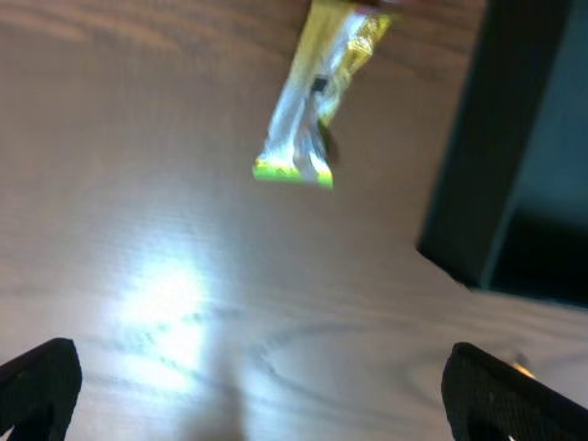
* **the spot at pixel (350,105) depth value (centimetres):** 27.4
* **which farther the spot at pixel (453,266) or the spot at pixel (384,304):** spot at pixel (384,304)
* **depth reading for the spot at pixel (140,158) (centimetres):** 26.8
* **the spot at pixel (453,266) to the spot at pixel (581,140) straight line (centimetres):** 13.5
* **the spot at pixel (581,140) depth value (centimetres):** 29.1
